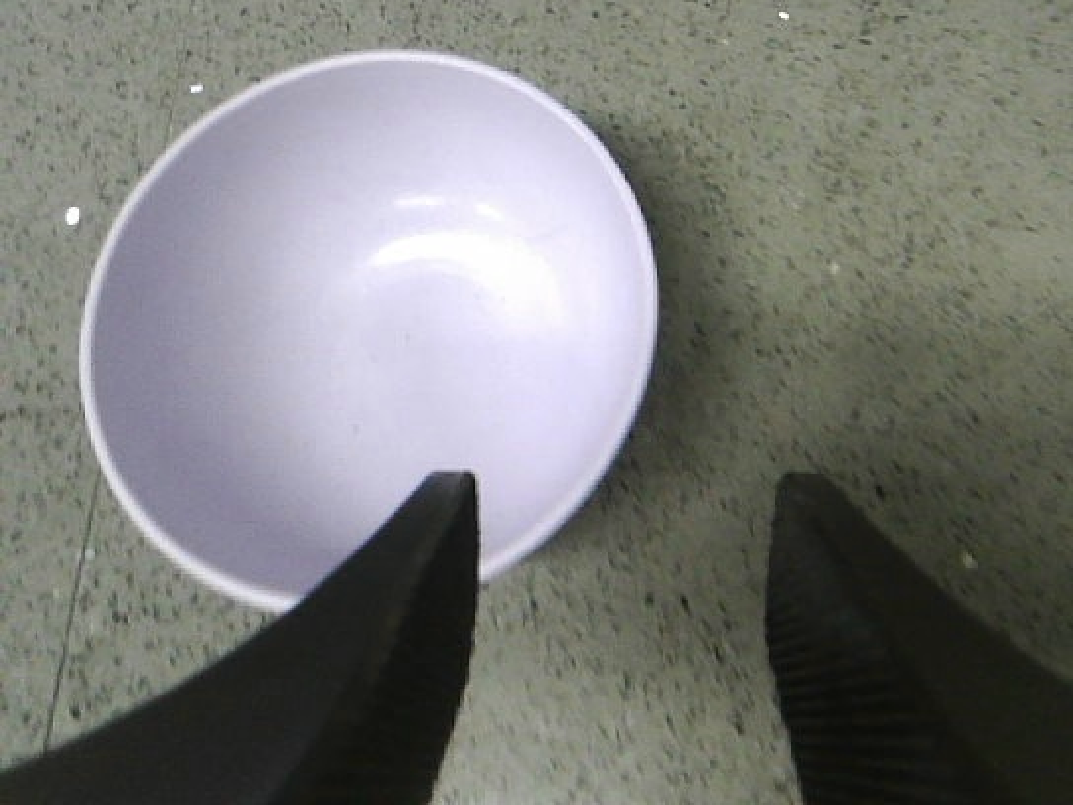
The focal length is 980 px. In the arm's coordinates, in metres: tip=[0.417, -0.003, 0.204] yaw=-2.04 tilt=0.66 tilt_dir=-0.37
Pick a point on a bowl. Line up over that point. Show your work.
Bowl: at (379, 281)
Where the gripper would land: (662, 570)
Gap right in the image: about -0.080 m
Gap up in the image: about 0.078 m
Image right, in the arm's axes = (cos(yaw), sin(yaw)) = (cos(-2.04), sin(-2.04)) = (-0.452, -0.892)
Image up, in the arm's axes = (-sin(yaw), cos(yaw)) = (0.892, -0.452)
Move = gap right * image right + gap up * image up = -0.080 * (-0.452, -0.892) + 0.078 * (0.892, -0.452) = (0.106, 0.036) m
New position = tip + move = (0.417, -0.003) + (0.106, 0.036) = (0.523, 0.033) m
Distance to move = sqrt(0.106^2 + 0.036^2) = 0.112 m
Lined up to begin with (within 0.02 m)? 0.112 >= 0.02, so no
